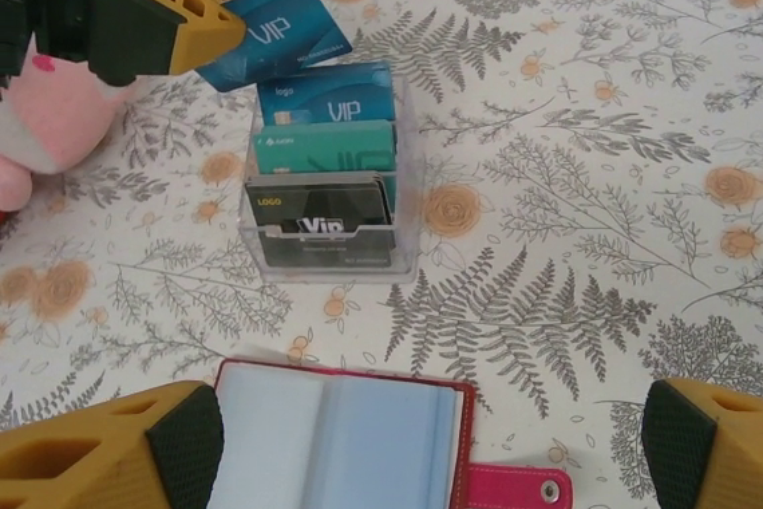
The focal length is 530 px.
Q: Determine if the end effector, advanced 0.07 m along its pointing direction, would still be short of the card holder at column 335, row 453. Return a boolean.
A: true
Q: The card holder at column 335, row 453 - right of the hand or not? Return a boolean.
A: false
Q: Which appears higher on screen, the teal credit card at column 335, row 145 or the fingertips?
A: the teal credit card at column 335, row 145
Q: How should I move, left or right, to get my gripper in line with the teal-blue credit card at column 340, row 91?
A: left
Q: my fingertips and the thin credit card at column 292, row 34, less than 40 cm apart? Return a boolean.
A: true
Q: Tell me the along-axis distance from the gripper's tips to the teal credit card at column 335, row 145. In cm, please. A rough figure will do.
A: 24 cm
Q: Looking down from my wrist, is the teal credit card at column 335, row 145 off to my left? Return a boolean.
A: true
